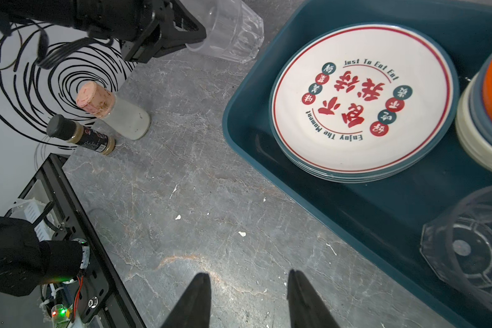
Question: When the cream bowl at pixel (487, 163) is moved to the cork-stoppered jar at pixel (119, 110), is the motion up or down in the image?
Answer: Up.

Question: Is a 30 centimeters forward movement of the gripper going to overshoot the dark teal plastic bin at pixel (239, 127) with the fingertips?
Answer: Yes.

Question: To reach where the cork-stoppered jar at pixel (119, 110) sits, must the blue bowl at pixel (490, 137) move closer to the camera or farther from the camera?
Answer: Farther.

Question: In the photo, does the blue bowl at pixel (490, 137) lie right or left of the cork-stoppered jar at pixel (119, 110)?
Answer: Right.

Question: Going by the photo, to move the dark teal plastic bin at pixel (239, 127) to where the cream bowl at pixel (487, 163) is, would you go right or left?
Answer: Right.

Question: To be at the dark teal plastic bin at pixel (239, 127), must the cream bowl at pixel (487, 163) go farther from the camera or closer to it?
Answer: Farther.

